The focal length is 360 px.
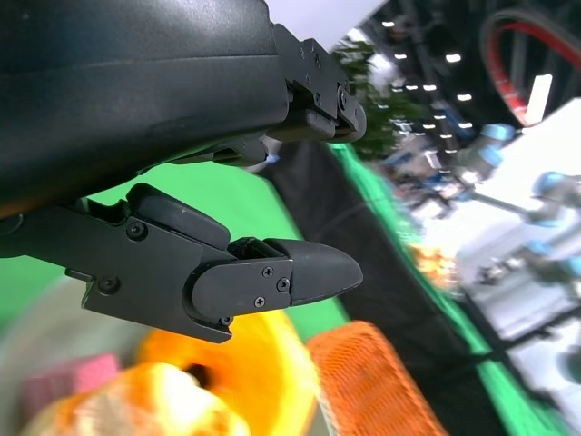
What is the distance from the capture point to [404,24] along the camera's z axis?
5455mm

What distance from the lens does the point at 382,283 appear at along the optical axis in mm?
980

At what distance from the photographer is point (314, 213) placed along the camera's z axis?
1125mm

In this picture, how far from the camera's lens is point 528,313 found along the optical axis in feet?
5.528

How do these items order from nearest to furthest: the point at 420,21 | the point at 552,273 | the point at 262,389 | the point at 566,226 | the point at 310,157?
the point at 262,389 < the point at 310,157 < the point at 552,273 < the point at 566,226 < the point at 420,21

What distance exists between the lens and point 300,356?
0.224 meters

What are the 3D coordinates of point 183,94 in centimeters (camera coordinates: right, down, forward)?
(-2.4, -2.6, 7.4)

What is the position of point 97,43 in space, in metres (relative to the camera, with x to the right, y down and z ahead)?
(-0.035, -0.031, 0.061)

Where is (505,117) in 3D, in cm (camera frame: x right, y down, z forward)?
(316.2, -153.1, 533.1)

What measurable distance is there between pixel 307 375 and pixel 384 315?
0.794 meters

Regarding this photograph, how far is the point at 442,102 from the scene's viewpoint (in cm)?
566.8

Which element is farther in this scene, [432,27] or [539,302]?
[432,27]

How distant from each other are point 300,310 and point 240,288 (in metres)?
0.436

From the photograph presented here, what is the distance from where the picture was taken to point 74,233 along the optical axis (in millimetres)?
83

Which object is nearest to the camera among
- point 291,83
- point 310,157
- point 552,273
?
point 291,83

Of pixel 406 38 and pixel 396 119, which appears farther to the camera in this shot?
pixel 406 38

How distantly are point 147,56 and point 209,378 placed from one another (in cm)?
19.6

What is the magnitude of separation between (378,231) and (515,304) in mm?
1073

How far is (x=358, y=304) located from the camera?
0.999m

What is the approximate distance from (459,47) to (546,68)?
147.7 cm

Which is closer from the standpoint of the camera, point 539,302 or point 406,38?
point 539,302

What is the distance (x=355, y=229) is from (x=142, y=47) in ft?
3.302

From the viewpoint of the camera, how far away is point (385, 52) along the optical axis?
18.445 feet
